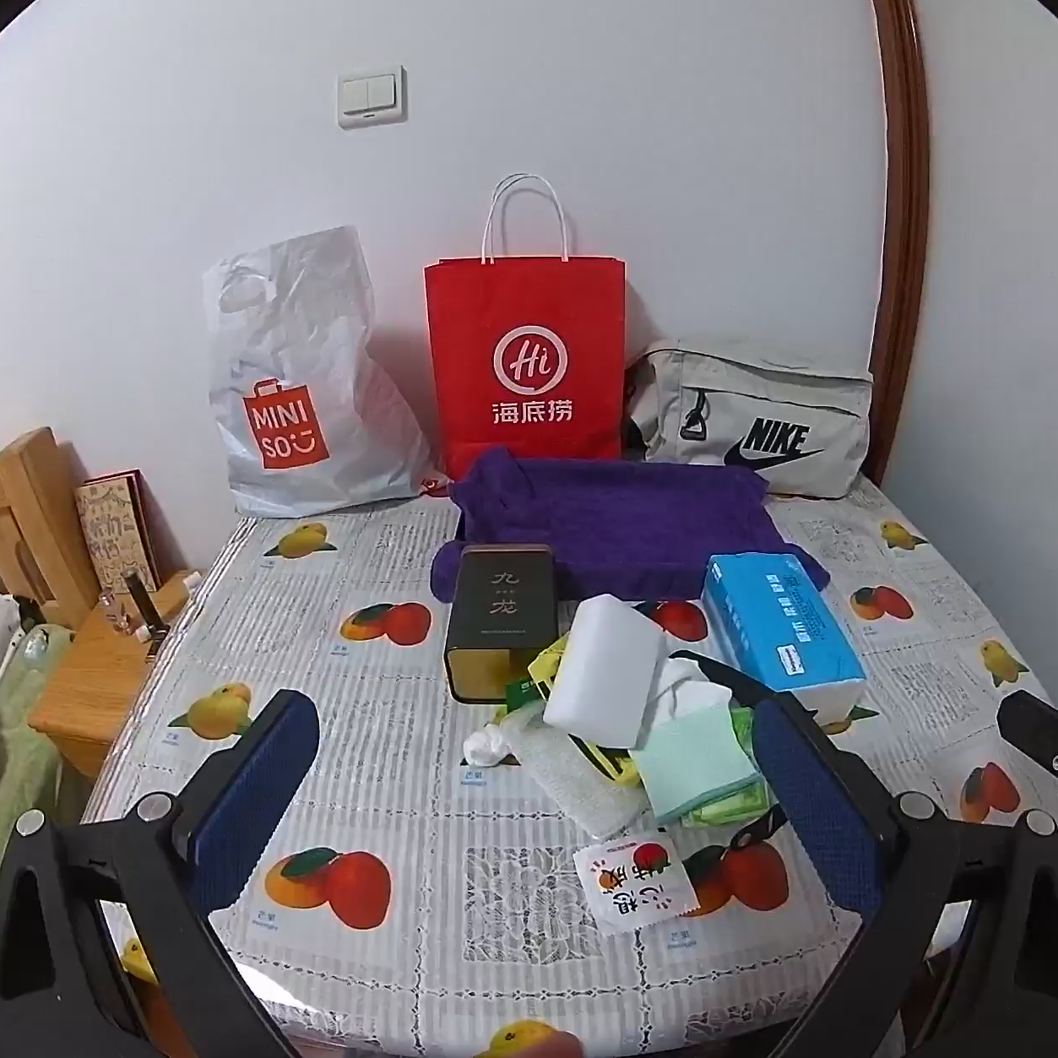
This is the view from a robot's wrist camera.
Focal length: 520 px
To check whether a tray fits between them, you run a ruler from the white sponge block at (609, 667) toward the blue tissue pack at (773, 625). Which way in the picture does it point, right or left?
right
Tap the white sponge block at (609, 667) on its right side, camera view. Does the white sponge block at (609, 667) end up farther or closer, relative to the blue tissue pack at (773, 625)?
farther
